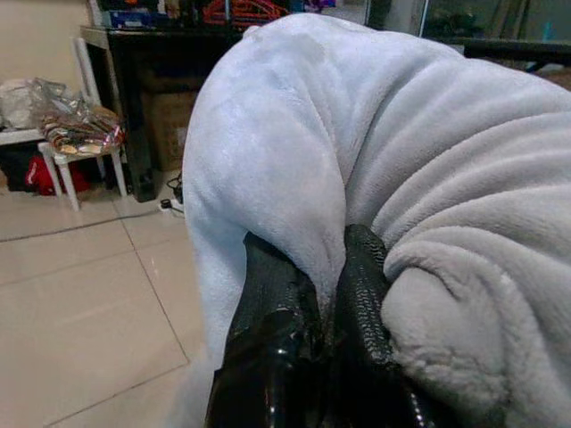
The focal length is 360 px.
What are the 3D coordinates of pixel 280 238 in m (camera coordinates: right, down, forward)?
(-0.002, 0.005, 0.071)

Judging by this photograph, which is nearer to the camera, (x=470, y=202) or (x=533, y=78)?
(x=470, y=202)

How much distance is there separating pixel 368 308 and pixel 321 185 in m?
0.029

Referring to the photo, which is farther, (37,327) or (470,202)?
(37,327)

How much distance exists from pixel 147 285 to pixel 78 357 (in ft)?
0.784

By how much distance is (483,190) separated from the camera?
3.32 inches

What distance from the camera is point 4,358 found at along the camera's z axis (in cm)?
93.2

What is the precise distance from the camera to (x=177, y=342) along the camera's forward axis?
3.162ft

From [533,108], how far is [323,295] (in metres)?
0.074

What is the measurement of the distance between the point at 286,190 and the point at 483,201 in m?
0.041

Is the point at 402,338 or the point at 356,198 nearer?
the point at 402,338

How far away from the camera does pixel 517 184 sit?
3.09 inches

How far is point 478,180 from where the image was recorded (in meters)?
0.086

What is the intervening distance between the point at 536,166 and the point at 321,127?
0.178 ft

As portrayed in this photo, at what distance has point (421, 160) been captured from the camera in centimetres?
10.4

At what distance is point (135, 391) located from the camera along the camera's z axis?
35.13 inches

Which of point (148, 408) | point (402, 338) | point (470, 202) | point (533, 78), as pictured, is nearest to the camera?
point (402, 338)

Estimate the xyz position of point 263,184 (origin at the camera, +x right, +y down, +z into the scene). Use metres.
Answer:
(-0.006, -0.006, 0.086)

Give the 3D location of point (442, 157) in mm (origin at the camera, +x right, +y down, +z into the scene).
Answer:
(41, -15, 98)

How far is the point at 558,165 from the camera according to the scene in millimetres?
75

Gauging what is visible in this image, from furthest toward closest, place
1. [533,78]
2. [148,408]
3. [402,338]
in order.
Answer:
1. [148,408]
2. [533,78]
3. [402,338]

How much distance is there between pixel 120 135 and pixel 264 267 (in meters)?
1.271

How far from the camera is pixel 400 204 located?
0.102 metres
